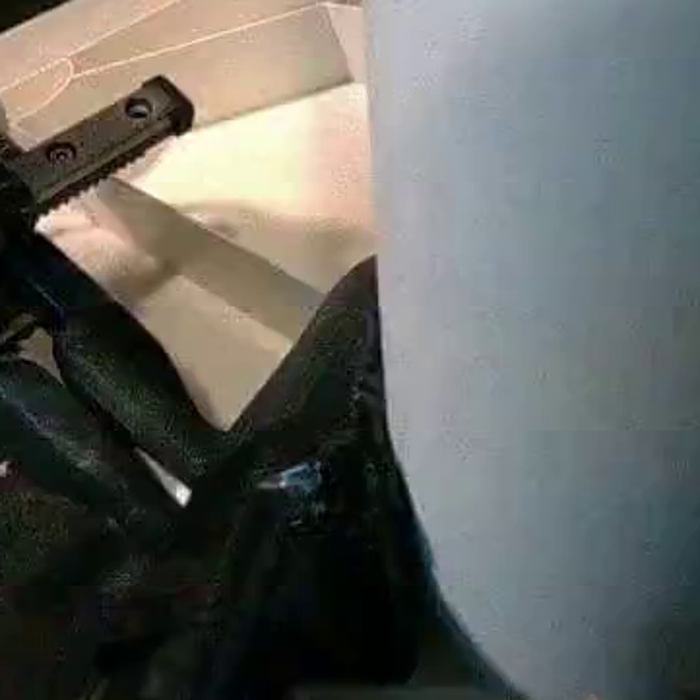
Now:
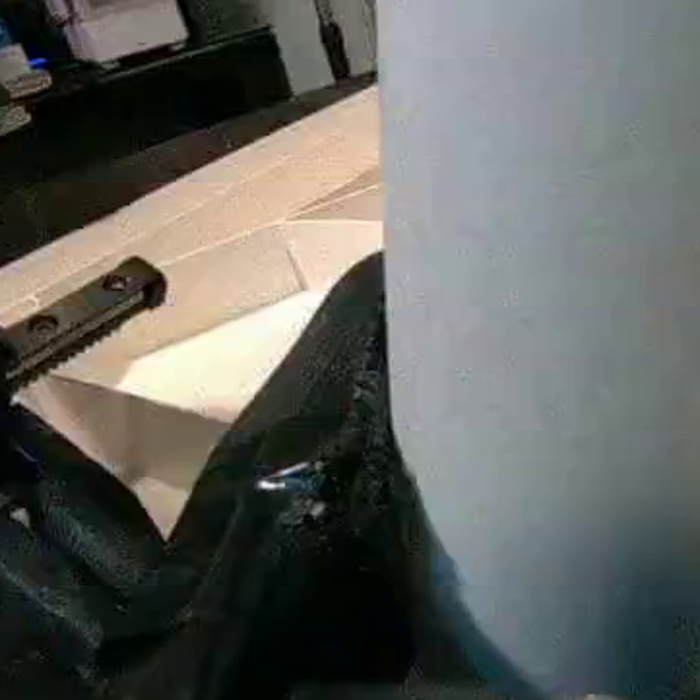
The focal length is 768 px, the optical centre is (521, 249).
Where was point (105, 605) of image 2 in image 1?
[129, 461]
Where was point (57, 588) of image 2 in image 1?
[83, 441]
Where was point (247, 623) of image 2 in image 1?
on the gripper
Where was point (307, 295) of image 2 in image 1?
[348, 90]
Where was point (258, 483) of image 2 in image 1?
on the gripper
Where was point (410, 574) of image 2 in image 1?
on the gripper
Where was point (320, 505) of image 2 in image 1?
on the gripper
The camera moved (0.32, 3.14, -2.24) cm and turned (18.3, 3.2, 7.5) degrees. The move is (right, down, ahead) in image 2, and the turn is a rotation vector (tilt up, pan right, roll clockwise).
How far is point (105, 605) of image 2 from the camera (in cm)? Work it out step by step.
In image 1: (129, 461)
Lens distortion: too large to triangulate
Estimated depth: about 15.9 cm
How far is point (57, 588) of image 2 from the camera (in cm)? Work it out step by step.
In image 1: (83, 441)
Lens distortion: too large to triangulate
Estimated depth: about 15.8 cm
